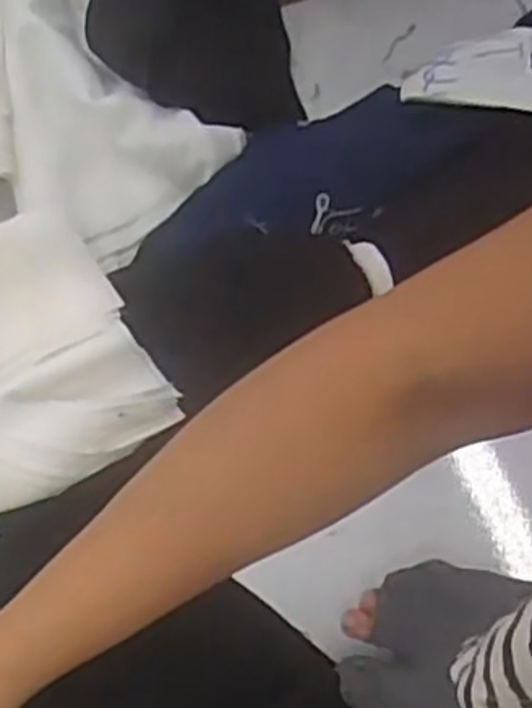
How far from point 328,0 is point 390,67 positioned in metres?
0.07

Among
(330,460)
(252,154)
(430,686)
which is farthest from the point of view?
(252,154)

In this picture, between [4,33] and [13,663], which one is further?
[4,33]

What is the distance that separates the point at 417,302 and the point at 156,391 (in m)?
0.25

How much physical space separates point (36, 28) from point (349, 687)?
1.614 feet

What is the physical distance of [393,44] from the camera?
793 mm

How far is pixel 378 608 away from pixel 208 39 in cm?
45.6

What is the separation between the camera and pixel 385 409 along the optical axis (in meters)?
0.35

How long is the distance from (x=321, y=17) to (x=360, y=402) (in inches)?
20.43

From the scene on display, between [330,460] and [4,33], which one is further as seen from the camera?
[4,33]

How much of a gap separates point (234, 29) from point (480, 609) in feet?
1.55

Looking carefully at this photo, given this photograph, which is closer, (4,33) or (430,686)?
(430,686)

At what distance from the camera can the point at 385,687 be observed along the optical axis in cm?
52.0

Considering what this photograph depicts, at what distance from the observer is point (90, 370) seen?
1.859 feet

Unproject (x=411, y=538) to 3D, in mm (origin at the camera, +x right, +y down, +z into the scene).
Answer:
(84, 110, 557)

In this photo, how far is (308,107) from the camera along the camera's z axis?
2.484 feet

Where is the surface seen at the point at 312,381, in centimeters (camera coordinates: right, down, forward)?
(1.6, 1.1, 35.3)

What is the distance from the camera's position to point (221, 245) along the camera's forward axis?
625 mm

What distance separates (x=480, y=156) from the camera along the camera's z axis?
651 mm

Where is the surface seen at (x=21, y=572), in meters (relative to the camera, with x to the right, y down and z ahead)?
(-0.150, 0.135, 0.557)

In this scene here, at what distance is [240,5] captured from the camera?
2.465 ft

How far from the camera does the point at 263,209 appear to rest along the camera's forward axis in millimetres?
639

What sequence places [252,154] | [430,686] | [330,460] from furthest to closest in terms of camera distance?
1. [252,154]
2. [430,686]
3. [330,460]
